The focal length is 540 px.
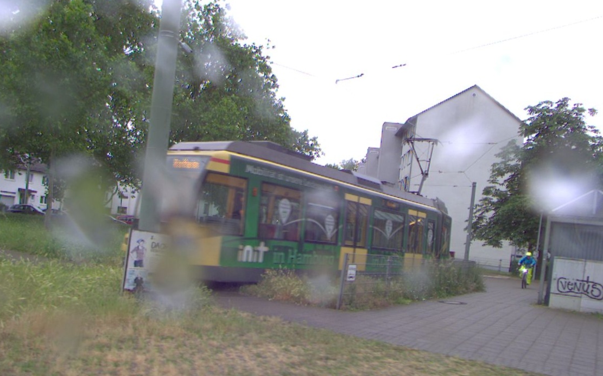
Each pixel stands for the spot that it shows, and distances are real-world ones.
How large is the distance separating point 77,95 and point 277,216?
516 inches

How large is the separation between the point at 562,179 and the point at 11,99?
3419 centimetres

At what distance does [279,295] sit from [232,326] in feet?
13.1

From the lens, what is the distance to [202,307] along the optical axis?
7.85 m

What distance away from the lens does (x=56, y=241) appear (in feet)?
51.6

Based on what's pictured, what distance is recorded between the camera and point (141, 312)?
6976 mm

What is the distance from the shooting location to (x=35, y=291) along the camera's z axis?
7.23 meters

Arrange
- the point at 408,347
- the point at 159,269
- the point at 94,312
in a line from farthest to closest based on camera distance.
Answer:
the point at 159,269
the point at 408,347
the point at 94,312

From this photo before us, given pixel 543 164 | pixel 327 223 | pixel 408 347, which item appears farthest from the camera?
pixel 543 164

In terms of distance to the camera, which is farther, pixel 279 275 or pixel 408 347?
pixel 279 275

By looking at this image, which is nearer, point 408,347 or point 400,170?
point 408,347

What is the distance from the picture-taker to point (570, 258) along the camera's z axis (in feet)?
48.7

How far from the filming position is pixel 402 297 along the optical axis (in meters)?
12.7

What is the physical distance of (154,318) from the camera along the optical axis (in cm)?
691

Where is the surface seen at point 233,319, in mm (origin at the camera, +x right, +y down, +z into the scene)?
(-999, 1846, 7666)

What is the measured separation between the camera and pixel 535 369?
272 inches

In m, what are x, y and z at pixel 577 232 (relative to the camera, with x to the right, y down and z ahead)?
(7.64, 1.20, 15.01)

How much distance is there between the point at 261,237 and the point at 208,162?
2.13m

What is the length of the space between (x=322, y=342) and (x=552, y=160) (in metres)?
35.5

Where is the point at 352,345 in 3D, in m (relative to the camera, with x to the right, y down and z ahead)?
(0.69, 2.07, 7.14)

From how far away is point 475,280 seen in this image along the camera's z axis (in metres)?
20.8

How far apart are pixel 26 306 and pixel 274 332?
3.20 m
